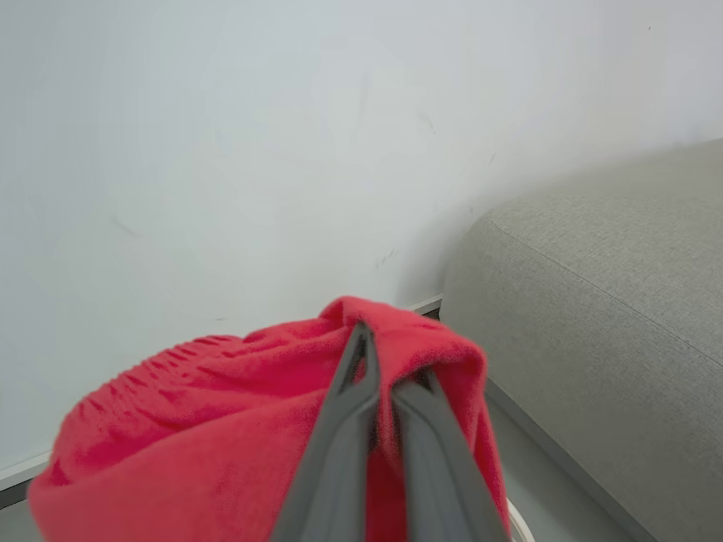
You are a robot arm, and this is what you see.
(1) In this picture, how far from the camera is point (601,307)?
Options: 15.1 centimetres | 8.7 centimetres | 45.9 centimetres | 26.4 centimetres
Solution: 45.9 centimetres
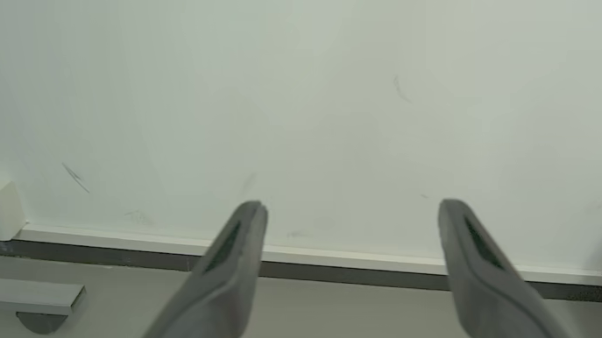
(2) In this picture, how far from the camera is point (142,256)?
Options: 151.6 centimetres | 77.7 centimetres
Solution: 77.7 centimetres
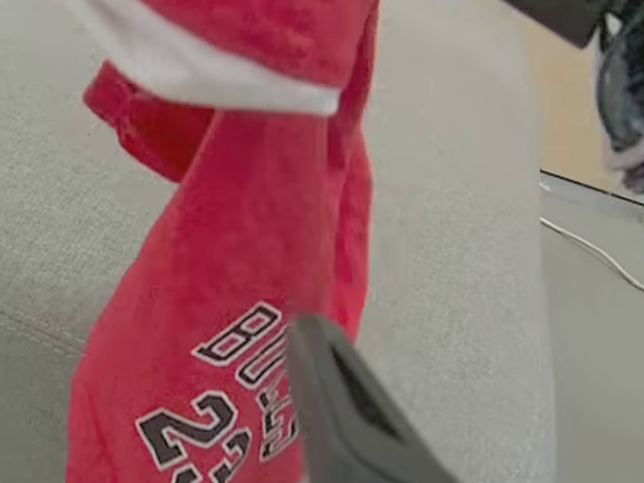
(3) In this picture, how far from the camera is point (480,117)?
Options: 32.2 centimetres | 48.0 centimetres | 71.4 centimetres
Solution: 71.4 centimetres
